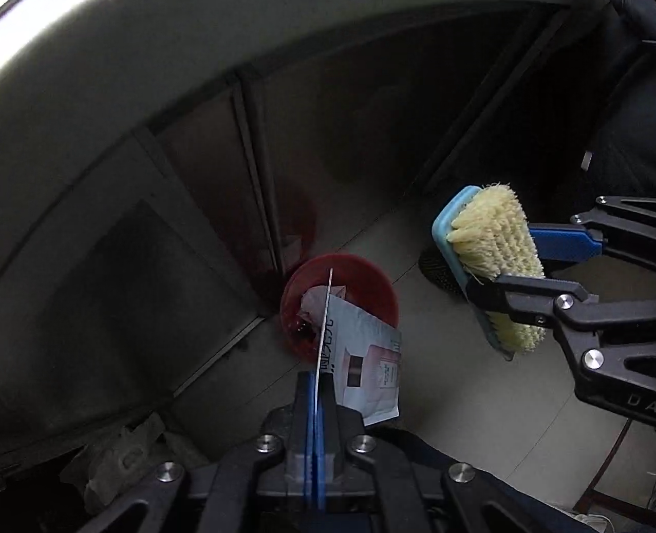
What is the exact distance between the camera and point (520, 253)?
11.0cm

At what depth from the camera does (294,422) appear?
0.088 metres

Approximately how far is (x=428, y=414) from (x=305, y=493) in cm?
65.9

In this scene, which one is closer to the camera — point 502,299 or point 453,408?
point 502,299

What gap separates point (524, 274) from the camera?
0.112 metres

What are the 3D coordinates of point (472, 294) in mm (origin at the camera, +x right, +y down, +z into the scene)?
(57, 10, 114)

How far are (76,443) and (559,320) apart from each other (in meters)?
0.495

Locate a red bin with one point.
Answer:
[360,283]

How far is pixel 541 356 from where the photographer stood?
2.262 feet

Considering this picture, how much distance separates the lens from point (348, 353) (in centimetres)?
13.4

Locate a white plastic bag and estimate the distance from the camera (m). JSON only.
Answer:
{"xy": [124, 462], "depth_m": 0.394}

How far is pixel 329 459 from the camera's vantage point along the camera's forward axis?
7.0 centimetres

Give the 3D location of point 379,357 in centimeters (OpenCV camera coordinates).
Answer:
(2.7, 4.6, 15.5)

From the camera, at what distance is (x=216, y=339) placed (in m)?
0.526

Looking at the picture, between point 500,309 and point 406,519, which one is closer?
point 406,519

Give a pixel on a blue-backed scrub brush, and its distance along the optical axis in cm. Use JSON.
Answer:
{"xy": [493, 262], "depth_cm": 10.4}

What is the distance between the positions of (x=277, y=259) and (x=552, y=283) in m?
0.364

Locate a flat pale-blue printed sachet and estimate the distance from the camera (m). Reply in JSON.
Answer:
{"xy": [365, 360], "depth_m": 0.144}

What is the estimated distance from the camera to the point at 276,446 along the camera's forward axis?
74 millimetres

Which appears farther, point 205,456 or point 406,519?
point 205,456

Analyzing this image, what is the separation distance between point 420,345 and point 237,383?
1.424ft
